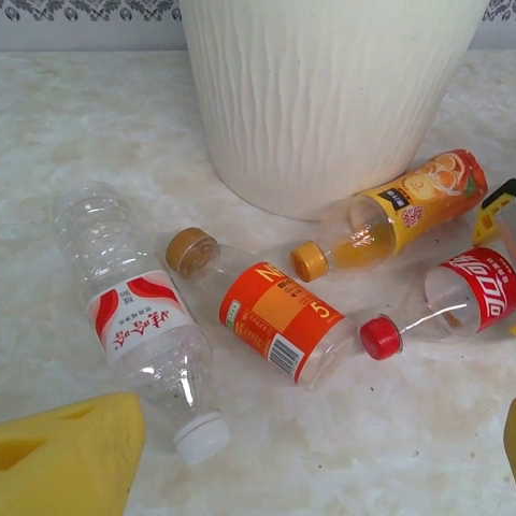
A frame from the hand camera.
Q: If this photo were rotated 180 degrees, which would then sit nearer the bottom edge, the red-labelled cola bottle at (469, 296) or the orange juice bottle at (410, 210)?
A: the orange juice bottle
Q: Of the orange juice bottle at (410, 210) and the orange-labelled bottle at (275, 323), how many sit further left in the photo than the orange-labelled bottle at (275, 323): one or none?
A: none
Q: Sweeping across the picture rightward, which of the orange-labelled bottle at (275, 323) or the red-labelled cola bottle at (469, 296) gets touched last?
A: the red-labelled cola bottle
